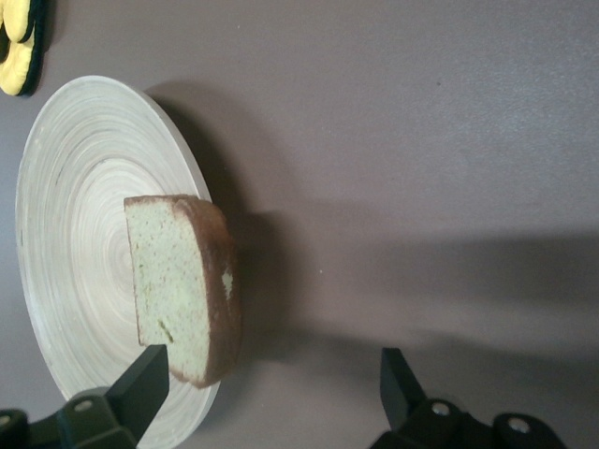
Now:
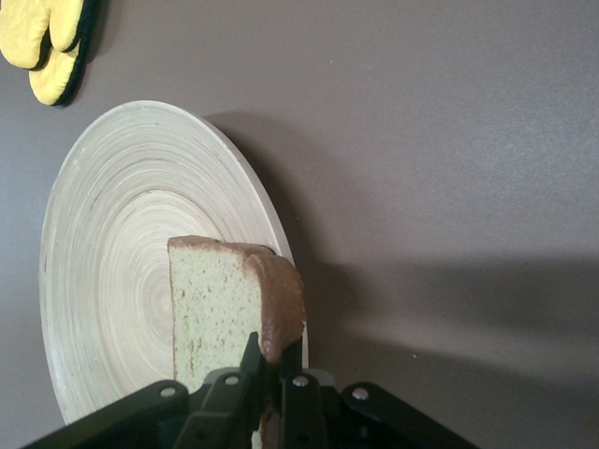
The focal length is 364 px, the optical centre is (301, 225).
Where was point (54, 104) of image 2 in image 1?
[19, 94]
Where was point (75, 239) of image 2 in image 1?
[46, 213]
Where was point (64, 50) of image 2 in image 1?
[19, 41]
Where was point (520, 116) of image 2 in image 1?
[378, 56]
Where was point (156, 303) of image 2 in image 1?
[120, 261]
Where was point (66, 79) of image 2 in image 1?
[26, 69]
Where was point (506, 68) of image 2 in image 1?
[365, 18]
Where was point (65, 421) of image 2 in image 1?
[52, 374]
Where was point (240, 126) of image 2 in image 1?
[174, 94]
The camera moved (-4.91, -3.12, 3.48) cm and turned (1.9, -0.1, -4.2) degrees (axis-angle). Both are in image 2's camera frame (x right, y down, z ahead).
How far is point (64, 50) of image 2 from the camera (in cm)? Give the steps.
Same point in image 1: (19, 41)
Lens distortion: small
Without the rotation = (19, 41) rotated by (-1.9, 0.1, 4.2) degrees = (38, 37)
Shift in x = 38 - 64 = -26 px
Pixels from centre = 38 - 301 = -263 px
Depth = (focal length * move right - pixels from centre * move ahead) / shift = (364 * (-4.91) - (-263) * 3.48) / (-26) = (-1787.24 - (-915.24)) / (-26) = -872 / (-26) = 33.5 cm
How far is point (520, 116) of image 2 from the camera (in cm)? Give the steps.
Same point in image 1: (378, 56)
Lens distortion: small
Without the rotation = (378, 56) rotated by (-1.9, 0.1, 4.2) degrees = (389, 76)
Shift in x = 389 - 520 = -131 px
Pixels from centre = 389 - 301 = 88 px
Depth = (focal length * move right - pixels from centre * move ahead) / shift = (364 * (-4.91) - 88 * 3.48) / (-131) = (-1787.24 - 306.24) / (-131) = -2093.48 / (-131) = 16.0 cm
